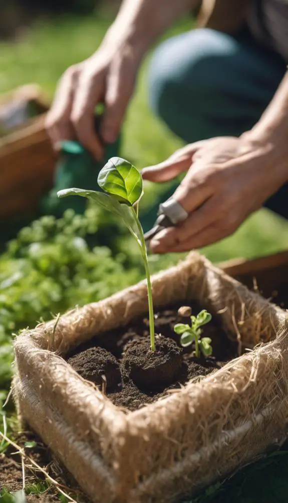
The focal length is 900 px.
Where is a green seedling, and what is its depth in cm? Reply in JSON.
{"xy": [122, 207], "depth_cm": 74.0}
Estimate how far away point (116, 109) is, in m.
0.988
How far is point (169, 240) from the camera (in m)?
0.807
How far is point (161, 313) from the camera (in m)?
0.834
